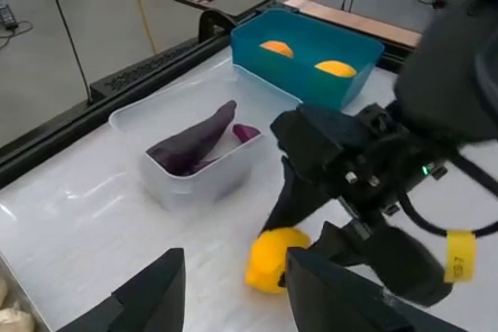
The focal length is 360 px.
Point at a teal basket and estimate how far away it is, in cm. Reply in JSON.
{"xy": [321, 43], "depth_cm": 54.4}
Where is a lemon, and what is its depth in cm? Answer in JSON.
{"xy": [278, 46], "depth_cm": 51.0}
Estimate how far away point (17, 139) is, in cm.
175.4
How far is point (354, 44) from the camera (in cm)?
51.2
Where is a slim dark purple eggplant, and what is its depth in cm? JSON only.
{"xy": [178, 153], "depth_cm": 37.8}
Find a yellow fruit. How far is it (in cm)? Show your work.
Location: (268, 254)
Opposite edges: (257, 287), (291, 227)
Span in the image = sqrt((291 - 257)^2 + (287 - 227)^2) = 69 px
Actual span ≈ 5.8 cm
Distance = focal length * actual span / span in the image = 360 * 5.8 / 69 = 30.3 cm
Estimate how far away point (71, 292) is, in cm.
31.9
